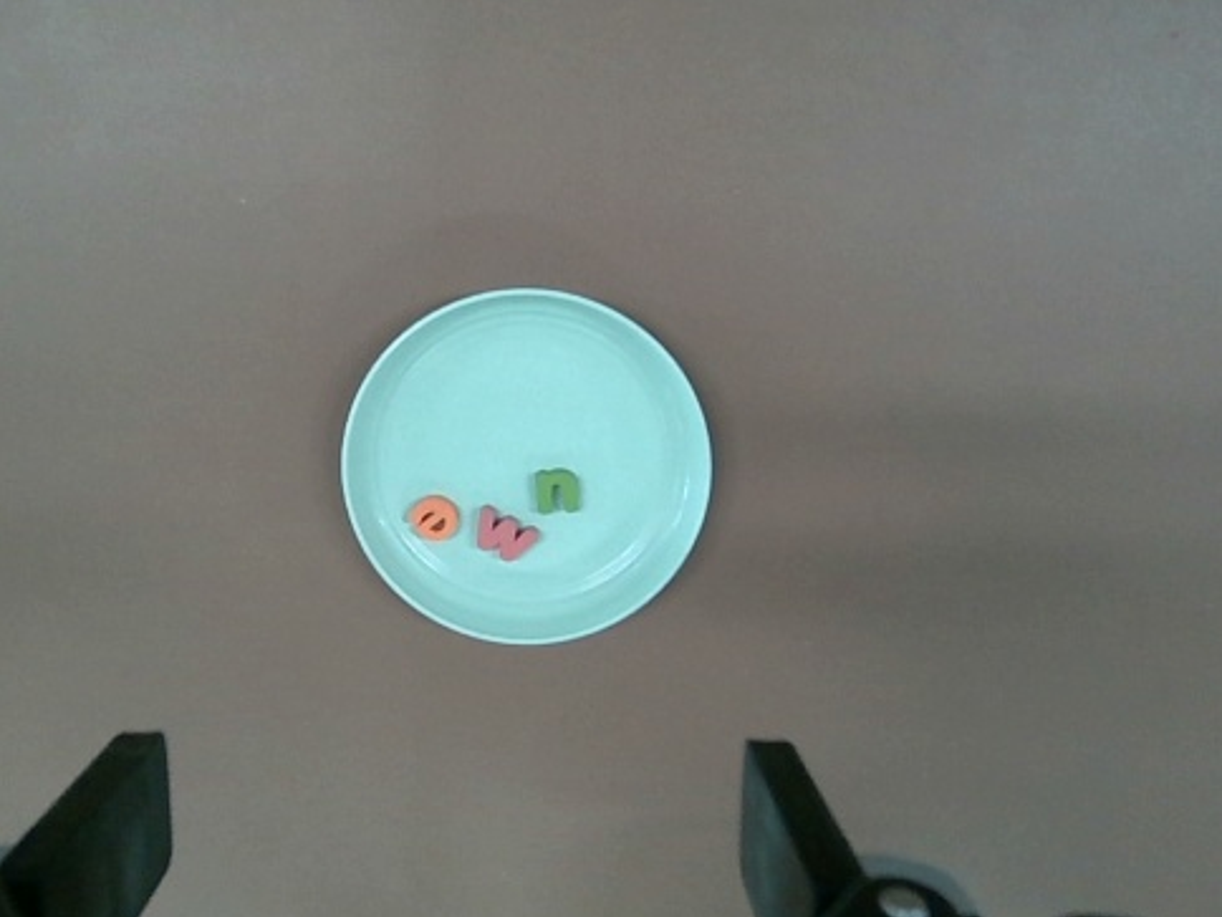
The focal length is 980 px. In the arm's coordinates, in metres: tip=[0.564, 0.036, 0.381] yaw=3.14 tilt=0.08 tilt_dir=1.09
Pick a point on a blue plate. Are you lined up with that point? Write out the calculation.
Blue plate: pixel (508, 387)
Spot straight below the gripper: (527, 387)
Error right in the picture: about -0.010 m
Error up in the picture: about 0.001 m
Picture right, in the arm's axes = (cos(yaw), sin(yaw)) = (cos(3.14), sin(3.14)) = (-1.000, 0.002)
Picture up, in the arm's axes = (-sin(yaw), cos(yaw)) = (-0.002, -1.000)
Move = error right * picture right + error up * picture up = -0.010 * (-1.000, 0.002) + 0.001 * (-0.002, -1.000) = (0.010, -0.001) m
Goal = tip + move = (0.564, 0.036) + (0.010, -0.001) = (0.574, 0.035) m
Distance to move = sqrt(0.010^2 + (-0.001)^2) = 0.010 m
Lined up (within 0.02 m)? 0.010 < 0.02, so yes
